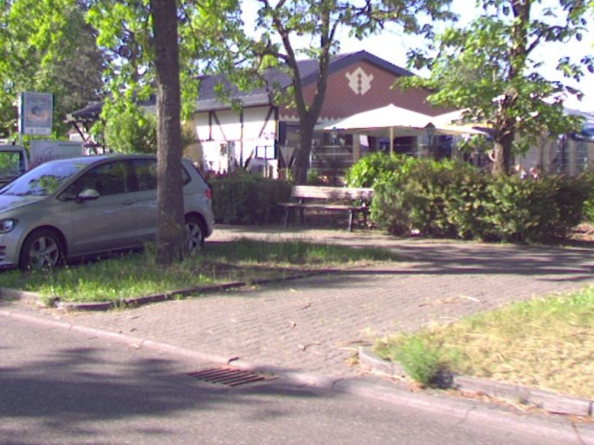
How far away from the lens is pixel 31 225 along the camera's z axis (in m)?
10.3

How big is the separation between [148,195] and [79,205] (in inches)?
51.4

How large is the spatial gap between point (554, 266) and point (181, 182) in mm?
4984

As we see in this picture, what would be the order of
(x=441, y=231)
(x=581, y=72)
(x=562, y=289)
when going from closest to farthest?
(x=562, y=289) < (x=441, y=231) < (x=581, y=72)

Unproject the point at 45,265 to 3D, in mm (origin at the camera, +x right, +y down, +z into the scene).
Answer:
(-3196, 532, 10455)

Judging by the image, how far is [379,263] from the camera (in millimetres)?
11371

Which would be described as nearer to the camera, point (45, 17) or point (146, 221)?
point (146, 221)

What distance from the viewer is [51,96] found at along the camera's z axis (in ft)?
94.5

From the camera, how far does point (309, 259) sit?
11.8m

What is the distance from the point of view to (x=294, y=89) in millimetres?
21265

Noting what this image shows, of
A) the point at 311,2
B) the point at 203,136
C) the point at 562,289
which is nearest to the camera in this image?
the point at 562,289

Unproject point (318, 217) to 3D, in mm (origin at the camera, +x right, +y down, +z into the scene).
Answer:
(462, -128, 18221)

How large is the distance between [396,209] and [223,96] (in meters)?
3.80

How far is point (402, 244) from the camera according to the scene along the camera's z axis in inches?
550

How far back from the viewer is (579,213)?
46.6ft

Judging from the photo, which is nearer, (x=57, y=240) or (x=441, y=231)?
(x=57, y=240)

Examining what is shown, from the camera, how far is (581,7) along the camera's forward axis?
17.2 m

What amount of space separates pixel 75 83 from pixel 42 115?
24844 mm

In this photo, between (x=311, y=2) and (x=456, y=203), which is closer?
(x=456, y=203)

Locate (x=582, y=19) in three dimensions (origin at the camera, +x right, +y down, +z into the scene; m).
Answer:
(5.06, -3.51, 14.74)

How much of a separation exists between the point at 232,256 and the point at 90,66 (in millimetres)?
38030

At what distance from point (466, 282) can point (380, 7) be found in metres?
12.8

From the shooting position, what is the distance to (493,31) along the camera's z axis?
46.6ft
